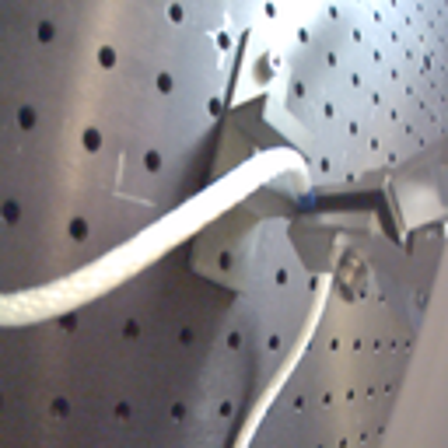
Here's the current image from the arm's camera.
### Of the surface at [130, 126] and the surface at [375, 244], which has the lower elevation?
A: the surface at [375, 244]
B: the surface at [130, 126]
B

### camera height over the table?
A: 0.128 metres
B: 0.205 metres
A

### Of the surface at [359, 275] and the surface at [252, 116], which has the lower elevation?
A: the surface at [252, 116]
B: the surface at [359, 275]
A

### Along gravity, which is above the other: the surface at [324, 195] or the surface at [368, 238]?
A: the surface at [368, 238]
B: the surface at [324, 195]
A

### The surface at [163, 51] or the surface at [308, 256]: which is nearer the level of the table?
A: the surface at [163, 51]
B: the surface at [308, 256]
A

